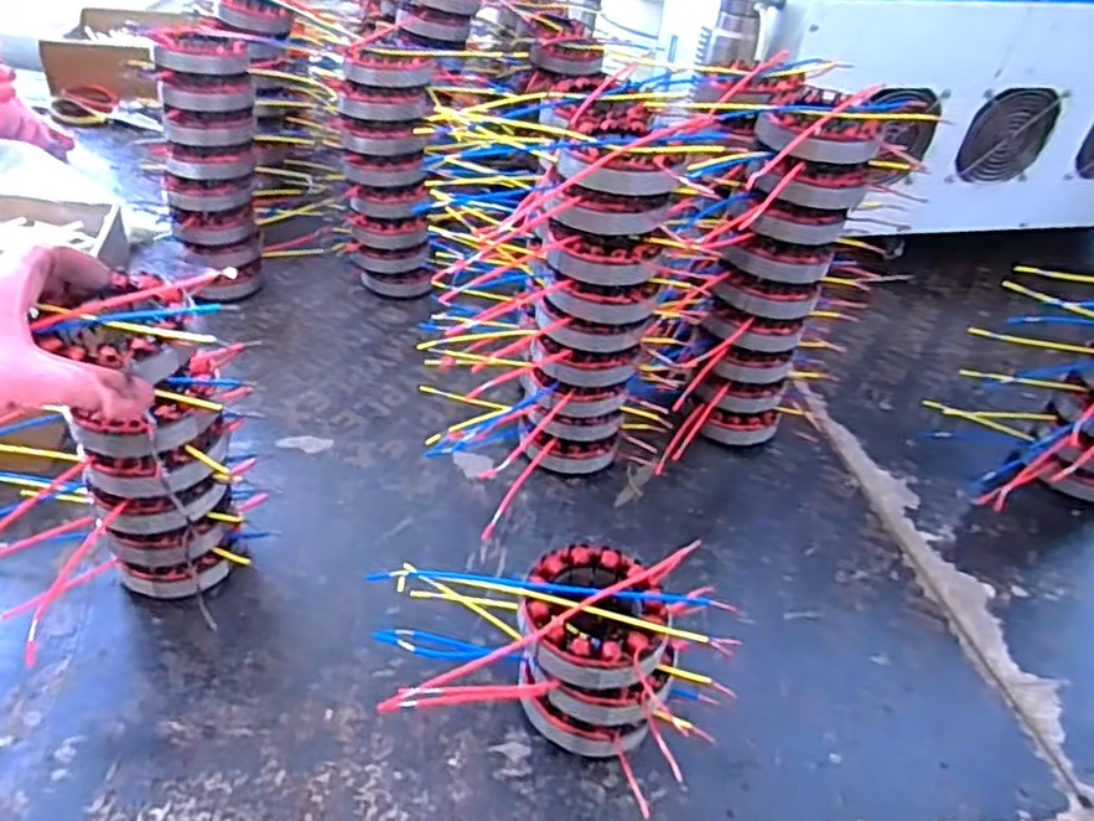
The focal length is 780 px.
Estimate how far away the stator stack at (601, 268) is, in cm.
60.5
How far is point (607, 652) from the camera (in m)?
0.441
